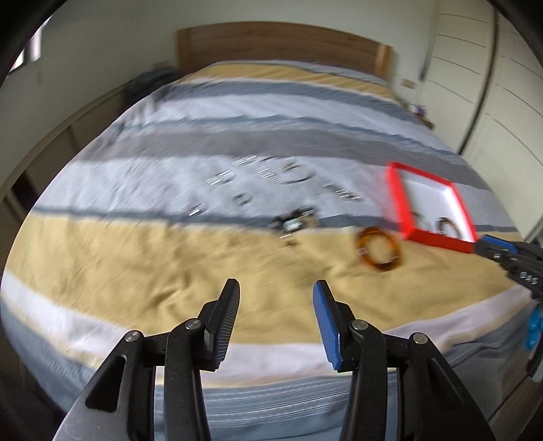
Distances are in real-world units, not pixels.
Operator: how far pixel (x=143, y=133) from pixel (x=136, y=243)
Tell me briefly.
Robot: Roughly 18.2 inches in a straight line.
Operator: How much farther off is pixel (x=143, y=133) than pixel (x=136, y=243)? Answer in a sentence.
Robot: Pixel (x=143, y=133) sits 9.8 inches further back.
Operator: Relative to the camera, is pixel (x=212, y=76) nearer than pixel (x=265, y=395)?
Robot: nope
Operator: Depth to pixel (x=309, y=104), please. Tell me briefly.
Robot: 29.2 inches, roughly.
Operator: Is pixel (x=308, y=58) or pixel (x=317, y=178) the nearer one? Answer in a sentence.
Robot: Pixel (x=317, y=178) sits closer.
Operator: Straight-line distance, pixel (x=308, y=58) to pixel (x=317, y=178)? Answer in a sentence.
Robot: It comes to 63.5 inches.
